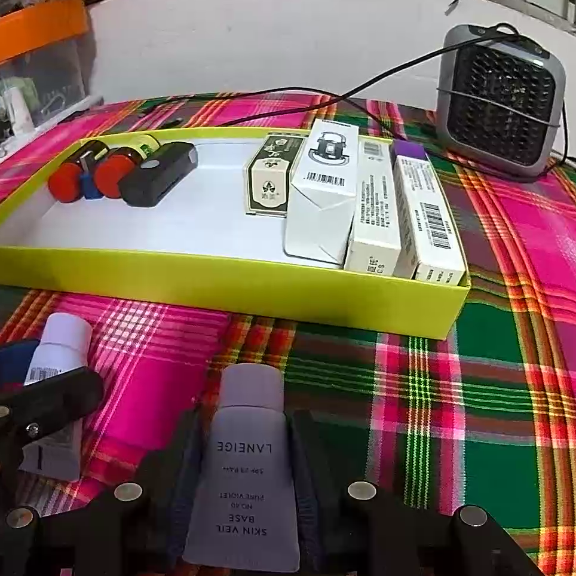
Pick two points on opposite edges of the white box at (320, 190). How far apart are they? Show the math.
True span ≈ 2.9 cm
Opposite edges: (289, 187), (355, 195)
Span in the image = √((355 − 289)² + (195 − 187)²) = 66 px
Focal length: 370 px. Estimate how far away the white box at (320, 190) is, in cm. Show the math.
Depth = focal length × true span ÷ span in the image = 370 × 2.9 ÷ 66 = 16.3 cm
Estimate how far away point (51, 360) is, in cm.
13.4
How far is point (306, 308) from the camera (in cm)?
15.6
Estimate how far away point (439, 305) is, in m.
0.136
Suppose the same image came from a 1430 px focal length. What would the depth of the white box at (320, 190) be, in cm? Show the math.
Depth = focal length × true span ÷ span in the image = 1430 × 2.9 ÷ 66 = 62.8 cm
